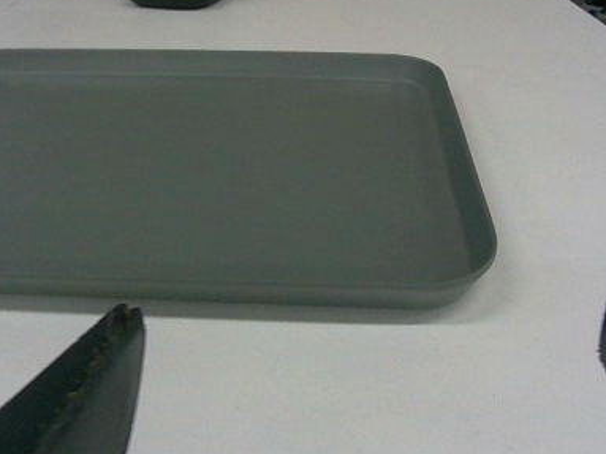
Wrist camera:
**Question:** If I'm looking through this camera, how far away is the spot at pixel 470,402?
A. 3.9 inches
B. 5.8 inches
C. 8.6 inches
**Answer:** C. 8.6 inches

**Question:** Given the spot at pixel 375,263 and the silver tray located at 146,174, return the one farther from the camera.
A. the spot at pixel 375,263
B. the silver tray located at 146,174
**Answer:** B. the silver tray located at 146,174

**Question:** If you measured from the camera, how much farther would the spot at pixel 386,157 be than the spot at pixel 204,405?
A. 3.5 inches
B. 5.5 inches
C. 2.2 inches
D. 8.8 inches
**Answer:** B. 5.5 inches

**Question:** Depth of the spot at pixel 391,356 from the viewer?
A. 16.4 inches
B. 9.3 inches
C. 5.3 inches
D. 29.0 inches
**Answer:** B. 9.3 inches

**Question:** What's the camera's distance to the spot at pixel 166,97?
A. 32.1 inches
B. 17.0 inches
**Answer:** B. 17.0 inches

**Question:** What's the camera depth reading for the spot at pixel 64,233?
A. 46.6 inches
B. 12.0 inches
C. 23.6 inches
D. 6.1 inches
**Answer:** B. 12.0 inches

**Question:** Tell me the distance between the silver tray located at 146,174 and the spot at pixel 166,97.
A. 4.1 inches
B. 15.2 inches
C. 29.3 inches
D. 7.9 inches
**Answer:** A. 4.1 inches

